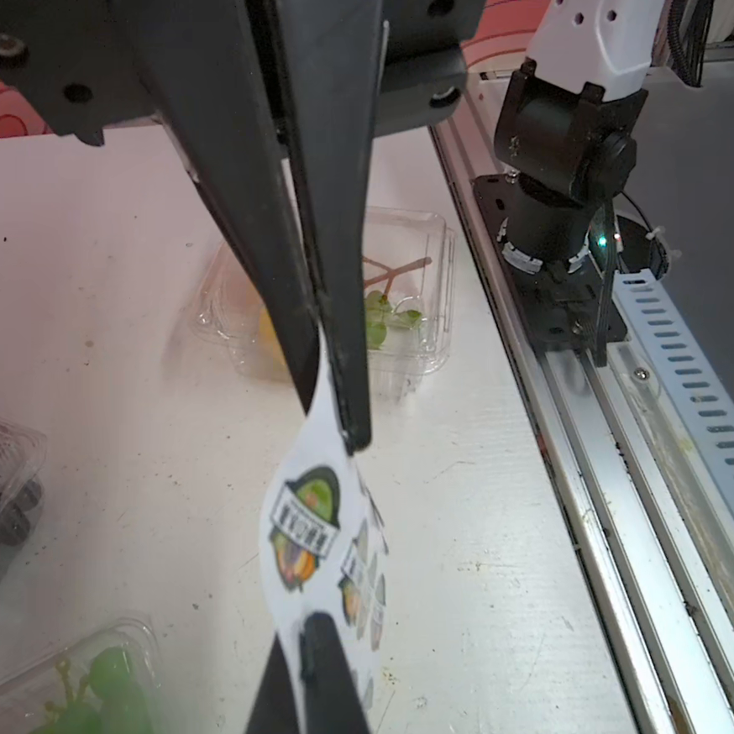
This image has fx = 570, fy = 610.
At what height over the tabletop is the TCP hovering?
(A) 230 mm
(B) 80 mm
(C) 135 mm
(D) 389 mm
A
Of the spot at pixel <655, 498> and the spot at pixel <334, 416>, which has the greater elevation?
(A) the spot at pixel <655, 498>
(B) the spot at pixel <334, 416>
B
